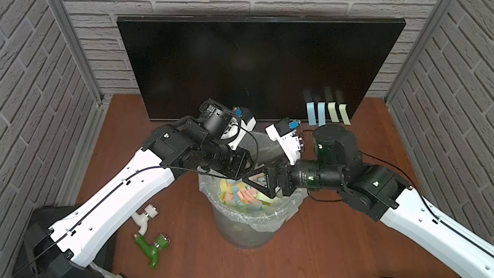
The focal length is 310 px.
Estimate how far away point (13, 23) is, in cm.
76.8
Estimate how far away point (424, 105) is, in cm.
105.6
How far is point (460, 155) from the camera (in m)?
0.89
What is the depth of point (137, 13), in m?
0.98
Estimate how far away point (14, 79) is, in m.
0.78
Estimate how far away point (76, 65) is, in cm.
110.1
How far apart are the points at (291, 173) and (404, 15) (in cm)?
74.7
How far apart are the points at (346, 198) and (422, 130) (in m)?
0.72
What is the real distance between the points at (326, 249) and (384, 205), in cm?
44.6
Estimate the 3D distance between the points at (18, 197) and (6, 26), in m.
0.43
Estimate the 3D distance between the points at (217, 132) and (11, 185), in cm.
58.9
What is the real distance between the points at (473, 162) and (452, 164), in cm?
8.1
